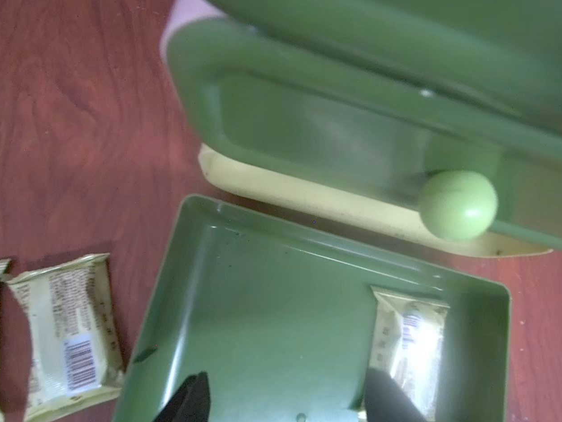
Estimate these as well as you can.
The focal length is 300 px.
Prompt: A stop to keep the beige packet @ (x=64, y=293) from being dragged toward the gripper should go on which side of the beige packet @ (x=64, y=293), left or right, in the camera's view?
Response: right

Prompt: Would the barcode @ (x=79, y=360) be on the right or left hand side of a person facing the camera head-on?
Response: right

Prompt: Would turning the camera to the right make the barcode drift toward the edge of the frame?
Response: yes

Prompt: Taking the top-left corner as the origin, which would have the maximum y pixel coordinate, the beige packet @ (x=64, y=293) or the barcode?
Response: the barcode

